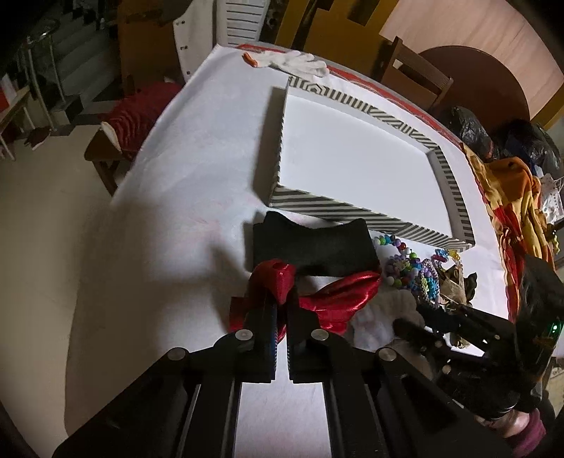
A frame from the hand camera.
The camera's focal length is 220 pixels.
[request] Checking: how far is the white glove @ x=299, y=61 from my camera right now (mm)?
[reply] about 361 millimetres
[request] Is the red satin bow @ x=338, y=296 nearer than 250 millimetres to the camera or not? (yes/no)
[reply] yes
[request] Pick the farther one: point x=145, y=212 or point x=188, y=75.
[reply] point x=188, y=75
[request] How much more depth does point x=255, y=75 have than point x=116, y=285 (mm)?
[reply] about 163 millimetres
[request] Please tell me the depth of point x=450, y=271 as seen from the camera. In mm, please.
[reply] about 216 millimetres
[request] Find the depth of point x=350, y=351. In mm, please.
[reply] about 67 millimetres
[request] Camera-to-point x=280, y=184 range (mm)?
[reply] about 173 millimetres
